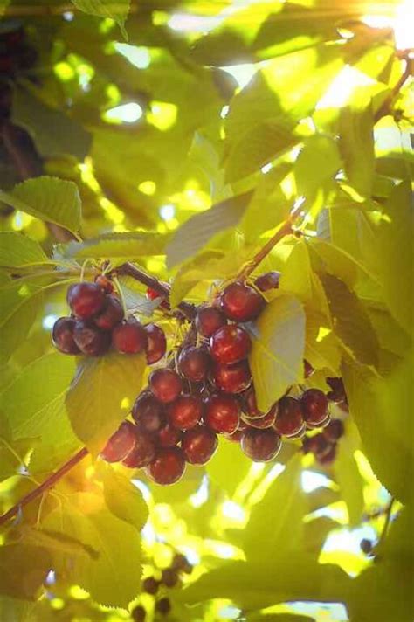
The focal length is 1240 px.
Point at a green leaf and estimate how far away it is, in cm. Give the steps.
Location: (103, 540)
Edge pixels: (67, 498), (128, 602)
Apparent span = √((128 − 67)² + (602 − 498)²) = 121 px
Physical span ≈ 7.1 cm
Distance from the camera = focal length × physical span / apparent span = 1240 × 7.1 / 121 = 72.8 cm
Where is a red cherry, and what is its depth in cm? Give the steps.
Location: (230, 344)
Edge pixels: (210, 352), (249, 336)
Apparent span = √((249 − 210)² + (352 − 336)²) = 42 px
Physical span ≈ 2.2 cm
Distance from the camera = focal length × physical span / apparent span = 1240 × 2.2 / 42 = 65.0 cm
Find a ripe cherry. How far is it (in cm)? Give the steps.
Location: (155, 343)
Edge pixels: (155, 324), (155, 362)
Apparent span = 362 − 324 = 38 px
Physical span ≈ 2.1 cm
Distance from the camera = focal length × physical span / apparent span = 1240 × 2.1 / 38 = 68.5 cm
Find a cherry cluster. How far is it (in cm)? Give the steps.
Location: (104, 325)
Edge pixels: (60, 317), (166, 348)
Apparent span = √((166 − 60)² + (348 − 317)²) = 110 px
Physical span ≈ 5.9 cm
Distance from the camera = focal length × physical span / apparent span = 1240 × 5.9 / 110 = 66.5 cm
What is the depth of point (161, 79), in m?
0.97
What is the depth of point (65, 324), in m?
0.67
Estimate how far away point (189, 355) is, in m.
0.68
